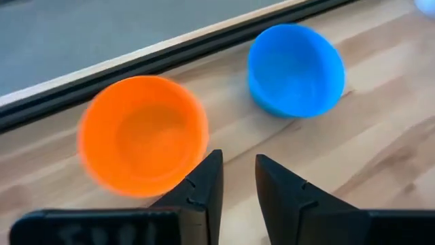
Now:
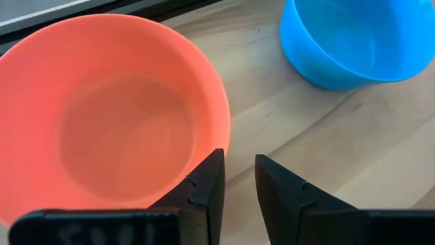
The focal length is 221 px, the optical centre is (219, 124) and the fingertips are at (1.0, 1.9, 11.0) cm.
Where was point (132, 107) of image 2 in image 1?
[151, 126]
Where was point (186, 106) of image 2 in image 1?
[182, 125]
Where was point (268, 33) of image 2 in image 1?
[241, 77]
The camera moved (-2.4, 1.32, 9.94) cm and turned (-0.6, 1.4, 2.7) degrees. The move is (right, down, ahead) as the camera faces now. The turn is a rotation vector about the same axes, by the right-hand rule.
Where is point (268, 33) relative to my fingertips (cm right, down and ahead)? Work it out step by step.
Same point in image 1: (241, 77)
Lens distortion: small
Without the rotation = (241, 77) rotated by (0.6, -1.4, -2.7) degrees = (233, 74)
Shift in y = 74 - 33 = 41 px
Pixels from centre = 74 - 124 = -50 px
Depth = (focal length × move down - pixels from centre × move ahead) / shift = (221 × 1.32 - (-50) × 9.94) / 41 = (291.72 - (-497)) / 41 = 788.72 / 41 = 19.2 cm
Right of the camera = (x - centre x) × depth / focal length = (268 - 219) × 19.2 / 221 = 4.3 cm
Down from the camera = (y - centre y) × depth / focal length = (33 - 124) × 19.2 / 221 = -7.9 cm
Offset = (right, down, depth) - fingertips = (4.3, -7.9, 19.2) - (1.0, 1.9, 11.0) = (3.3, -9.8, 8.2) cm
Would the fingertips close on that exact spot? no
